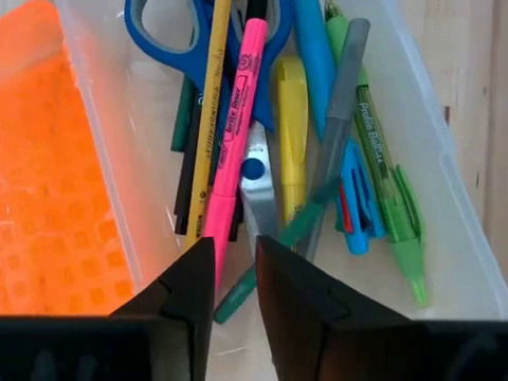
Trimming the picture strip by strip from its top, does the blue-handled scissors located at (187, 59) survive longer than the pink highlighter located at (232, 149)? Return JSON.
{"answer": "no"}
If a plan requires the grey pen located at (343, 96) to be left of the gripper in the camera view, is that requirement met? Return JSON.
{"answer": "no"}
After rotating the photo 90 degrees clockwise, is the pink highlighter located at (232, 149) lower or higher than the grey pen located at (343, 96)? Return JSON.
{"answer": "higher"}
